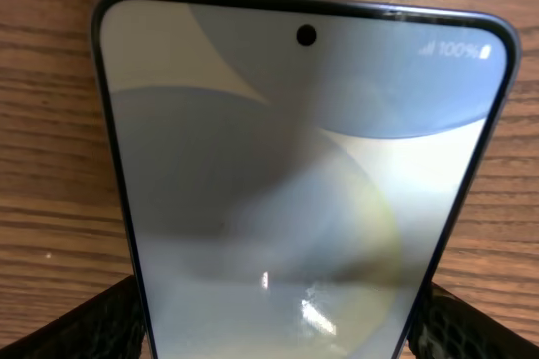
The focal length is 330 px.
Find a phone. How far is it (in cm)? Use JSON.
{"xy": [301, 110], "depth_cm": 6.6}
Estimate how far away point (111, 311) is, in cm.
7.6
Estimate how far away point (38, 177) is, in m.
0.103
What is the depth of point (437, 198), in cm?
7.4
